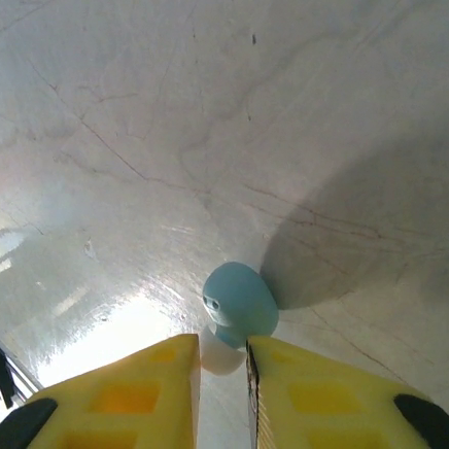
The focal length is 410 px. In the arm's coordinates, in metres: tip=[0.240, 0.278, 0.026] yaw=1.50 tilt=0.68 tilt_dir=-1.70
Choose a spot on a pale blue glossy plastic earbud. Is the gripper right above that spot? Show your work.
Pale blue glossy plastic earbud: pixel (240, 303)
Where the gripper would land: (239, 340)
Gap right in the image ≈ -0.002 m
Gap up in the image ≈ 0.008 m
Image right, in the arm's axes = (cos(yaw), sin(yaw)) = (cos(1.50), sin(1.50)) = (0.071, 0.997)
Image up, in the arm's axes = (-sin(yaw), cos(yaw)) = (-0.997, 0.071)
Move = gap right * image right + gap up * image up = -0.002 * (0.071, 0.997) + 0.008 * (-0.997, 0.071) = (-0.008, -0.001) m
Target = tip + move = (0.240, 0.278) + (-0.008, -0.001) = (0.232, 0.277) m
Distance to move = sqrt((-0.008)^2 + (-0.001)^2) = 0.008 m
Lined up (within 0.02 m)? 0.008 < 0.02, so yes
